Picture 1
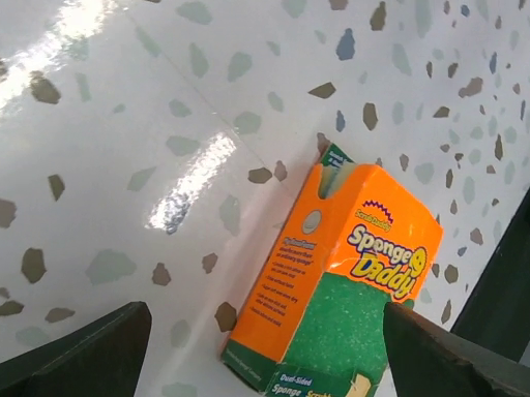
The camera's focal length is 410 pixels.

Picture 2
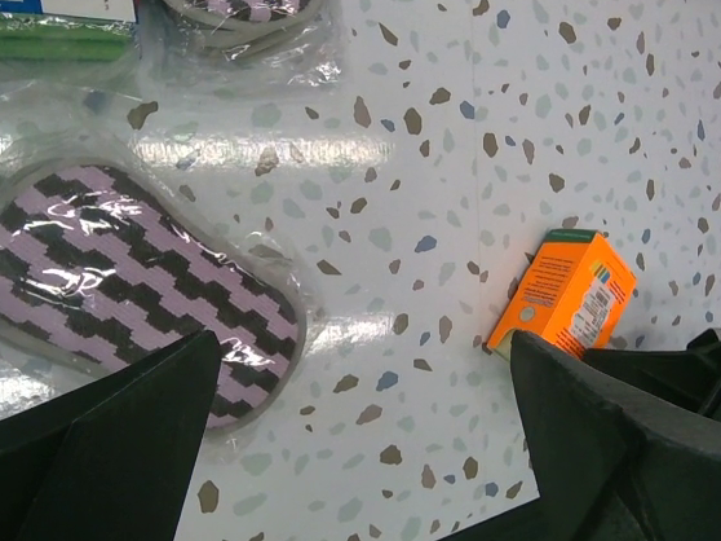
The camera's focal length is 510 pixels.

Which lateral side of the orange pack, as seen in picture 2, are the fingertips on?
Left
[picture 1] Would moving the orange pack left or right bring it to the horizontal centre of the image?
Left
